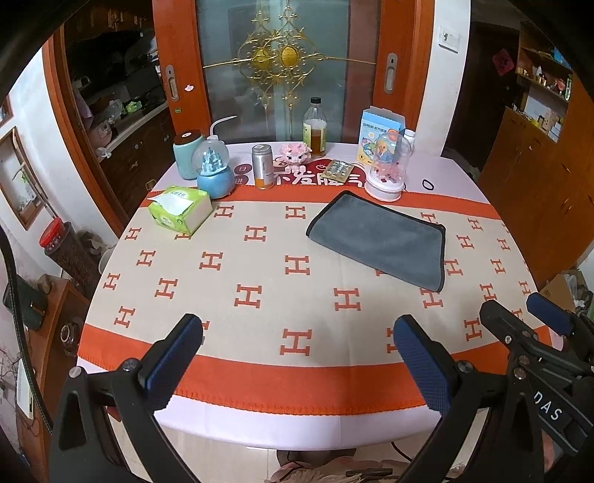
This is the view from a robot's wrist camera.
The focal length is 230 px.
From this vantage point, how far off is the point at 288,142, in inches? around 31.0 inches
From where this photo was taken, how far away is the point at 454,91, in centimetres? around 53.7 centimetres
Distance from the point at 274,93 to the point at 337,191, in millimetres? around 456 millimetres
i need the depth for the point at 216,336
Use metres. around 0.341 metres
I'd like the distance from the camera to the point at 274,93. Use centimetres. around 67.2 centimetres
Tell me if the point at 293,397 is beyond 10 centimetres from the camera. yes
